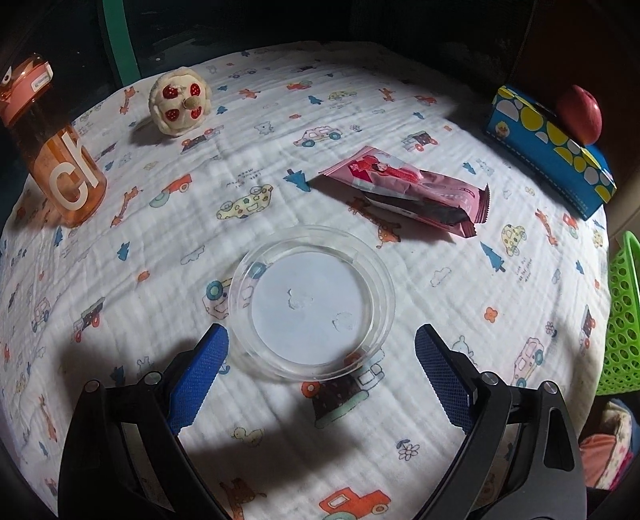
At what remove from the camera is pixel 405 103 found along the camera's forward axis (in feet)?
0.96

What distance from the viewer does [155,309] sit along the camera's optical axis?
0.464 feet

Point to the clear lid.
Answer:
[314,302]

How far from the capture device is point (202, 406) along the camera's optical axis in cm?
11.5

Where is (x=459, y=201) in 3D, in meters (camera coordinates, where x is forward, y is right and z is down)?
(0.148, 0.095, -0.039)

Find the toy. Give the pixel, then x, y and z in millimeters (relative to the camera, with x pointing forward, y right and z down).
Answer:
(178, 102), at (197, -158, -172)

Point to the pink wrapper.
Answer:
(404, 188)

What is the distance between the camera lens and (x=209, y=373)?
87 millimetres

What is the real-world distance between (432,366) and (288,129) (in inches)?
10.07

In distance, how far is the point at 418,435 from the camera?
110 mm

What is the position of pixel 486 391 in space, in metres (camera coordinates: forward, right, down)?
(0.060, 0.055, 0.045)

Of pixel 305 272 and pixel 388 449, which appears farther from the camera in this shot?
pixel 305 272

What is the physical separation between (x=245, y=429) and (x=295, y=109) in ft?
1.06

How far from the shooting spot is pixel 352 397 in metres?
0.12

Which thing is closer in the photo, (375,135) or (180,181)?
(180,181)

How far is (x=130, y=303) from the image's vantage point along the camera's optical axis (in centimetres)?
14.1

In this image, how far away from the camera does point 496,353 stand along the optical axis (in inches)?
5.21

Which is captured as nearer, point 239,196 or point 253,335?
point 253,335

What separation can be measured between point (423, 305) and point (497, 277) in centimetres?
7.7

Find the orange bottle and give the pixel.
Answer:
(60, 160)

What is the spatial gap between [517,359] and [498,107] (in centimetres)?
30.8
